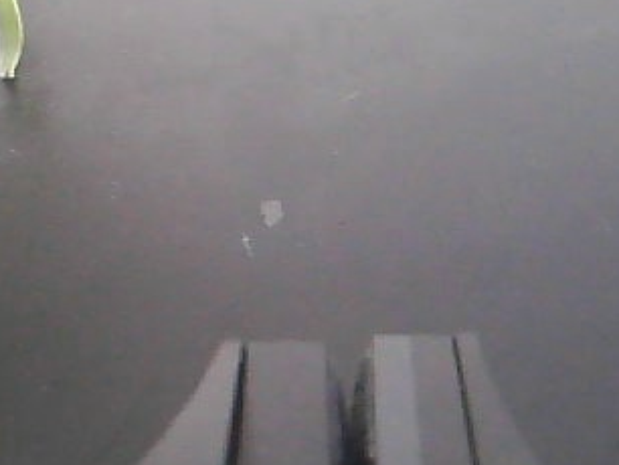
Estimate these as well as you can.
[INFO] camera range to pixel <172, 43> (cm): 46.8
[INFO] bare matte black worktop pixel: <573, 75>
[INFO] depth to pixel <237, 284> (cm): 33.2
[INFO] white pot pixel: Not in view
